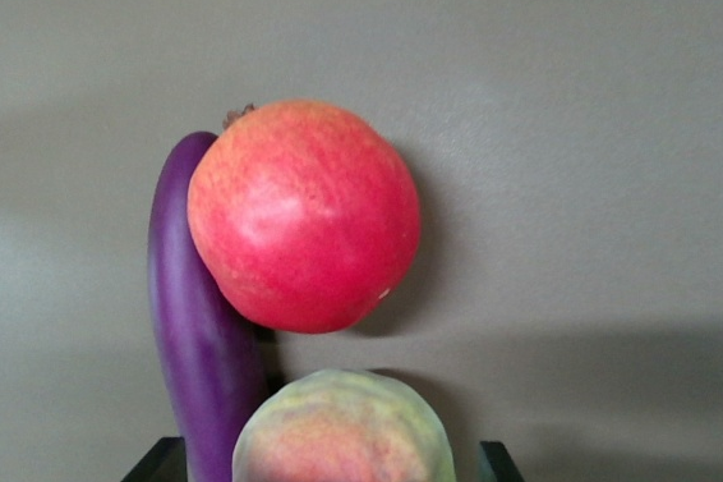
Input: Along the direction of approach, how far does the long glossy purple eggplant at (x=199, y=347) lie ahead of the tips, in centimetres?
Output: 2.0 cm
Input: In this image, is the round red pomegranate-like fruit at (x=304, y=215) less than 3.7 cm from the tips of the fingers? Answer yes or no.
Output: no
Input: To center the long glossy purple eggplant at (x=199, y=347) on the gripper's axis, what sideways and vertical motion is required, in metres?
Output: left 0.051 m and up 0.030 m
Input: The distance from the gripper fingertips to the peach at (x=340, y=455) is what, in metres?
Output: 0.015 m
